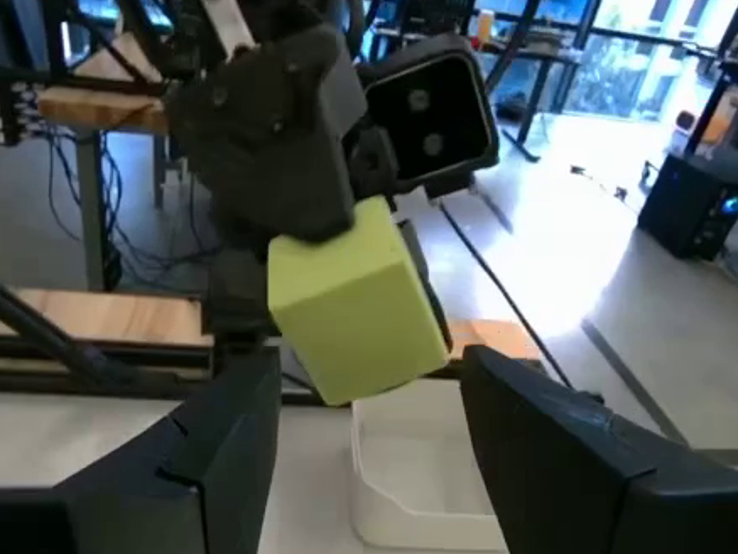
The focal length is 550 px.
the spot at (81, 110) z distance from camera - 141 cm.
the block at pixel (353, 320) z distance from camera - 11 cm.
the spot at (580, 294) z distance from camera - 275 cm.
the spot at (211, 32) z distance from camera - 16 cm.
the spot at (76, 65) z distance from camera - 156 cm.
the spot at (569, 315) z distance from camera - 258 cm.
